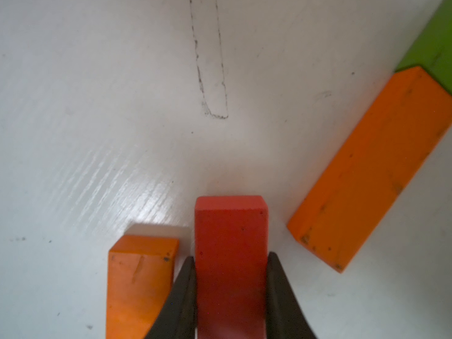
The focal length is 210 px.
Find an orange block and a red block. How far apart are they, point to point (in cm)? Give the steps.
Orange block: at (414, 111), depth ≈ 8.5 cm
Red block: at (232, 218), depth ≈ 7.9 cm
Offset in the image plane ≈ 8.5 cm
Depth offset = 8.5 - 7.9 = 0.6 cm
Total distance = √(offset in the image plane² + depth offset²) = √(8.5² + 0.6²) = 8.5 cm
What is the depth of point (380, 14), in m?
0.095
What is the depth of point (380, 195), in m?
0.088
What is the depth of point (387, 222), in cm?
10.7
